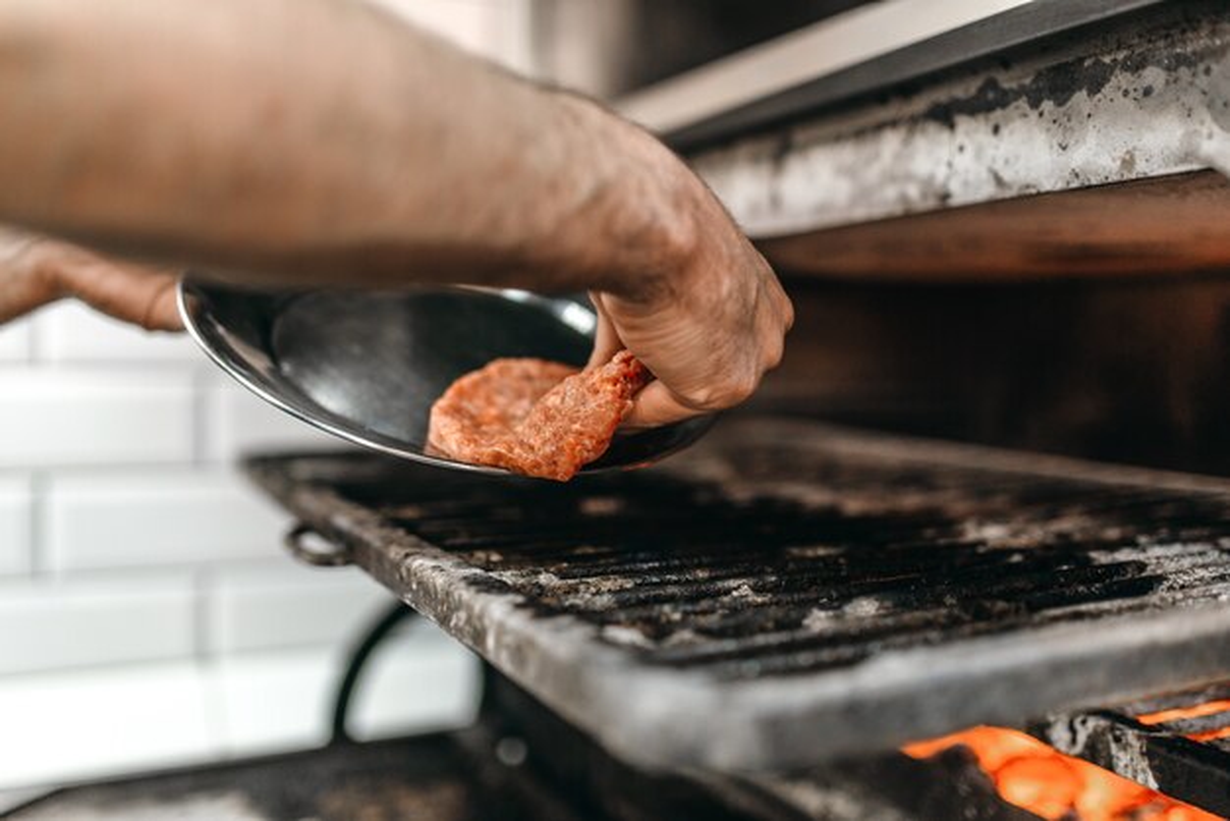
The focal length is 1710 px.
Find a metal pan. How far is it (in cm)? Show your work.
Position in the image: (395, 358)
Endpoints: (187, 327), (710, 417)
Apparent span = √((710 - 187)² + (417 - 327)²) = 531 px
Physical span ≈ 26.4 cm
Distance = focal length × physical span / apparent span = 1710 × 26.4 / 531 = 85.0 cm
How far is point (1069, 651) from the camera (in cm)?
60.7
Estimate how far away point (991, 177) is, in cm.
79.1
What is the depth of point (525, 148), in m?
0.610
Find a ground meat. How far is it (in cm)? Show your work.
Position in the image: (535, 415)
Endpoints: (429, 433), (647, 382)
Apparent span = √((647 - 429)² + (433 - 382)²) = 224 px
Physical span ≈ 9.9 cm
Distance = focal length × physical span / apparent span = 1710 × 9.9 / 224 = 75.6 cm
